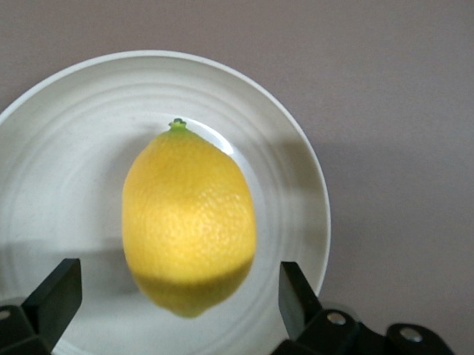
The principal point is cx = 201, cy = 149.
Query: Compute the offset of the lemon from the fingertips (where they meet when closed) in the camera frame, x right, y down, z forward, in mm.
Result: (5, -34, -31)
